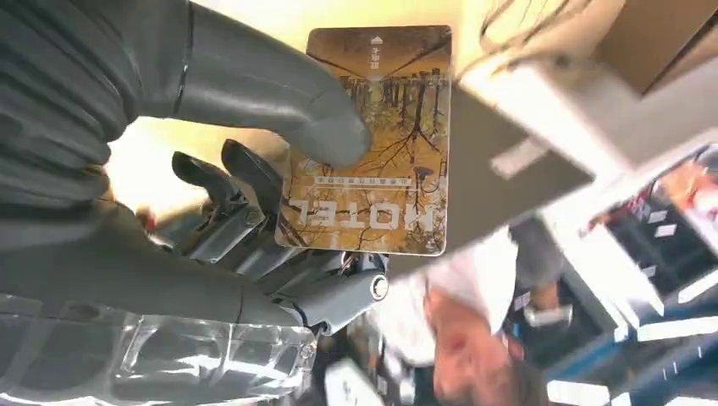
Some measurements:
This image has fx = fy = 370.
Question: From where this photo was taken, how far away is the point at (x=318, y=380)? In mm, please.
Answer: 1907

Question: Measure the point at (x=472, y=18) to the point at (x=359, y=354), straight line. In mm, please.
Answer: 1876

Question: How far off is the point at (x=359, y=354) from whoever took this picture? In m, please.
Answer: 2.026

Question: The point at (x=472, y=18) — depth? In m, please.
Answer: 0.507

